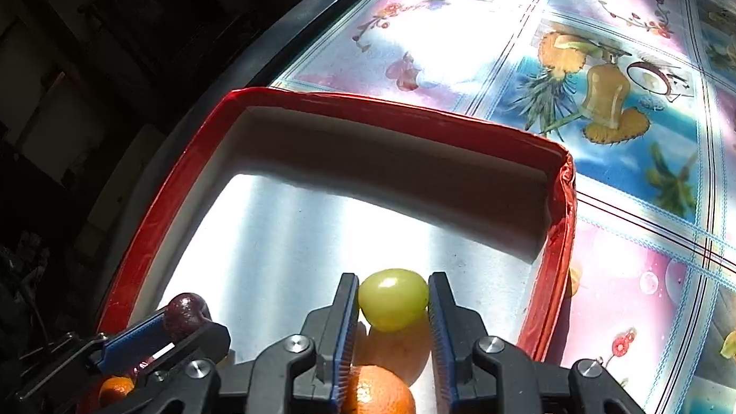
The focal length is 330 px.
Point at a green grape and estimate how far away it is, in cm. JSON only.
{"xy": [393, 296], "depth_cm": 11.0}
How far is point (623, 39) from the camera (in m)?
0.17
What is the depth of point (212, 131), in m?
0.18
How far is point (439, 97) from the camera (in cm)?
17.9
